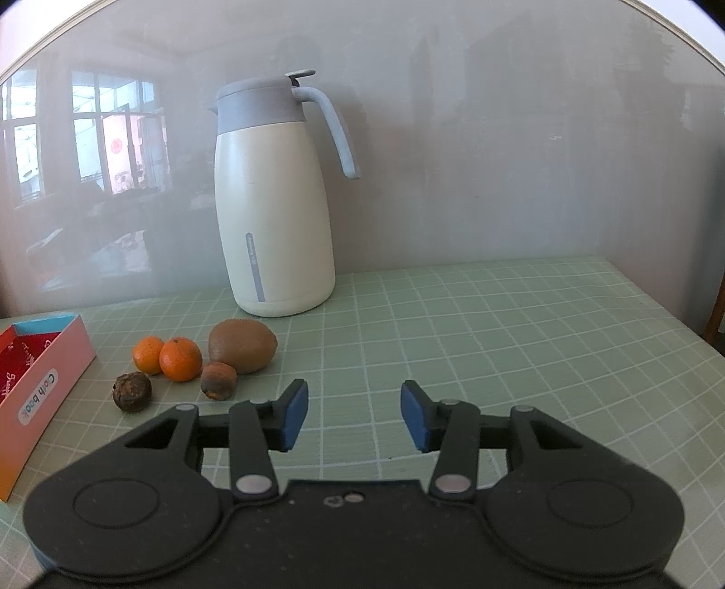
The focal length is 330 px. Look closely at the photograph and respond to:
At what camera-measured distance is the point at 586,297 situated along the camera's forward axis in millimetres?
363

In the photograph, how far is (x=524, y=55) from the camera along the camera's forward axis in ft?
1.142

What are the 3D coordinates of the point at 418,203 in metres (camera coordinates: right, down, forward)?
(0.089, -0.148, 0.456)

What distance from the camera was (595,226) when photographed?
0.471 meters

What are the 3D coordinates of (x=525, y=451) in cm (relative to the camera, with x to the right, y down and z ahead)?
(3.8, 3.2, 6.4)

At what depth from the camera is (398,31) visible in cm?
34.1

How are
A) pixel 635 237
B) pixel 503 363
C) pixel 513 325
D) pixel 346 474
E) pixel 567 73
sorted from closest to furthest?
1. pixel 346 474
2. pixel 503 363
3. pixel 513 325
4. pixel 567 73
5. pixel 635 237

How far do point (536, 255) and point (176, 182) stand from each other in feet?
1.877

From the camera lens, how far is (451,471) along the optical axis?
0.200ft

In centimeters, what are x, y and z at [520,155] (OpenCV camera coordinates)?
(24.6, -22.8, 42.2)

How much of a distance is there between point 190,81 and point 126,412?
431 millimetres

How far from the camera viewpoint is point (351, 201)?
1.477 feet

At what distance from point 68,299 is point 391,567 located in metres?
0.734

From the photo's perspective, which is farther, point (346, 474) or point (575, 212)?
point (575, 212)

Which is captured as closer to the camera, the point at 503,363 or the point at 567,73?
the point at 503,363

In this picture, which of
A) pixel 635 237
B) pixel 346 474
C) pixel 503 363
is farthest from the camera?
pixel 635 237

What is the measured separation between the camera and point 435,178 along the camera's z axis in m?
0.439

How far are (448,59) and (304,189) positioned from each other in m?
0.285

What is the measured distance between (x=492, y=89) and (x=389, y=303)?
0.342 m

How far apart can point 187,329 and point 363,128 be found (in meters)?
0.341

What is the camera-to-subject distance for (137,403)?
0.799ft

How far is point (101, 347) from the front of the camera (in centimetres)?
34.6

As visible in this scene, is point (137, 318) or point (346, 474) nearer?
point (346, 474)
